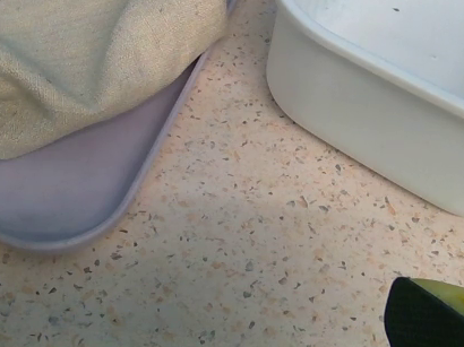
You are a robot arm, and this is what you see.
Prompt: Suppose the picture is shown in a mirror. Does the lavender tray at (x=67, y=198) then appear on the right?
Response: yes

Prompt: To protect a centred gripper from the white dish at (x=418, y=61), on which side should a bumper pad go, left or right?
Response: right

